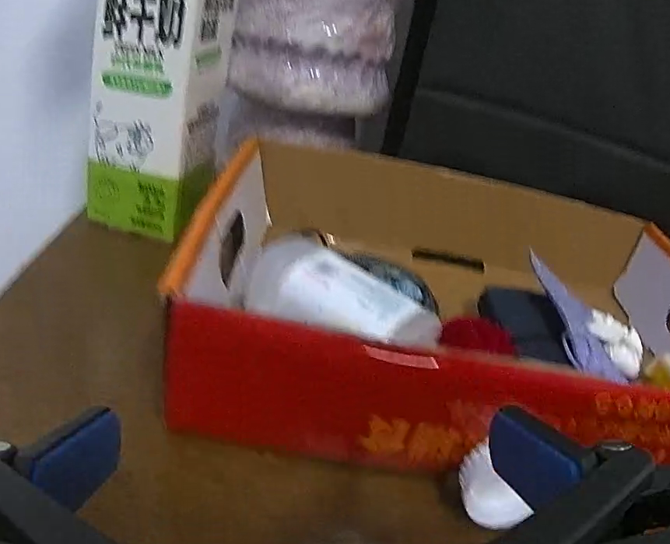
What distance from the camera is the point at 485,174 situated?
43.2cm

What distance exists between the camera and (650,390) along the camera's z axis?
0.23 metres

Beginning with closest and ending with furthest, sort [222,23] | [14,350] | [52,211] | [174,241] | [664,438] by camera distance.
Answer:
[664,438], [14,350], [222,23], [174,241], [52,211]

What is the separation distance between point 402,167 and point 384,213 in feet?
0.13

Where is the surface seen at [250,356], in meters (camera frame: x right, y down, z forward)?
(-0.032, 0.032, 0.218)

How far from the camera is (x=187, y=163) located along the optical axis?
0.38m

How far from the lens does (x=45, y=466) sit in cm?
9.6

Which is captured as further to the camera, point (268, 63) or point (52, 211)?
point (52, 211)

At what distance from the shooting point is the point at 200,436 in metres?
0.25

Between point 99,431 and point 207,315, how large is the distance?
0.09m

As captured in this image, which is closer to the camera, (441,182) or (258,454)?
(258,454)

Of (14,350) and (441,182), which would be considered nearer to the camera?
(14,350)

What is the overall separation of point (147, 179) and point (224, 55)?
10.2cm

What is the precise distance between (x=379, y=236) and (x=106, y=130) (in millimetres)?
214

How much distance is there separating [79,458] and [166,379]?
4.70 inches

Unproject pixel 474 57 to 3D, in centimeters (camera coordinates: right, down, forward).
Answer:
(10.2, -15.5, 39.4)

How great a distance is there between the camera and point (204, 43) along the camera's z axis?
34.1 centimetres

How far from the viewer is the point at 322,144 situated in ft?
1.42

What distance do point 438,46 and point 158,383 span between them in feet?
0.96

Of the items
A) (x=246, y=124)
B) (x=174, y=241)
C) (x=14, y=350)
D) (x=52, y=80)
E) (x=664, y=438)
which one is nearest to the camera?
(x=664, y=438)

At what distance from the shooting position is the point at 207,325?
0.696 ft

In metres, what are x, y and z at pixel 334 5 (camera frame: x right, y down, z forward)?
(0.001, -0.181, 0.366)

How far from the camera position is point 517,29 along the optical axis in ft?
1.26
